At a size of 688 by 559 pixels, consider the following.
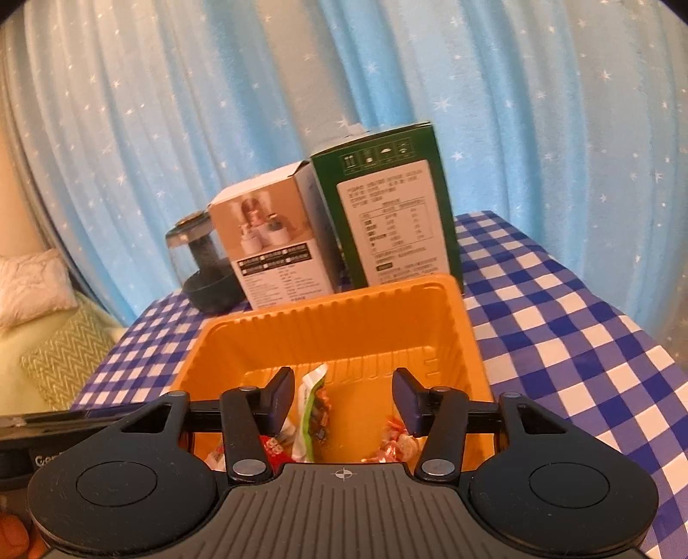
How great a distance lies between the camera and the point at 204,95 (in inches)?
22.55

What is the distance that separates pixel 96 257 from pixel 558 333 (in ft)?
4.749

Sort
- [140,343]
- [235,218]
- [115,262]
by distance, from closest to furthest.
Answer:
[235,218] < [140,343] < [115,262]

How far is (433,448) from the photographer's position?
63 millimetres

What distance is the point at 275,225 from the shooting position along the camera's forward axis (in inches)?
16.06

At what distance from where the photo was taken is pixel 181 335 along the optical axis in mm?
499

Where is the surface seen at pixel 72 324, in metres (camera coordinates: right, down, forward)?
(-1.048, 0.105, 0.913)

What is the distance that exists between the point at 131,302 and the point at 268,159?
86.6 centimetres

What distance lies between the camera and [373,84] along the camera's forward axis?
55.2 cm

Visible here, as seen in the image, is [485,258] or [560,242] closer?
[485,258]

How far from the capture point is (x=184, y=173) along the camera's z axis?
2.358ft

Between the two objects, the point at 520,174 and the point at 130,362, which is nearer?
the point at 130,362

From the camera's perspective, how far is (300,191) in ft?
1.262

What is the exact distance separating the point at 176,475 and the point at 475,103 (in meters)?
0.622

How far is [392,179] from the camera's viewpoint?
29.8cm

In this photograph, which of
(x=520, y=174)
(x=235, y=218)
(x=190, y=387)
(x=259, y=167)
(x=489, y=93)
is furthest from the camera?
(x=259, y=167)

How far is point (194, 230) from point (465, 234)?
1.450 ft

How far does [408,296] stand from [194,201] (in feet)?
2.297

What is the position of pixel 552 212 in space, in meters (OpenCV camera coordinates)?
(0.446, -0.180, 0.563)

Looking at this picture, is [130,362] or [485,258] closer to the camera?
[485,258]

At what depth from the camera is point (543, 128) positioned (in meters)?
0.474

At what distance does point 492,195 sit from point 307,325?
46.7 cm

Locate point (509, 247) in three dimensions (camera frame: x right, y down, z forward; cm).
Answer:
(24.3, -7.2, 42.1)
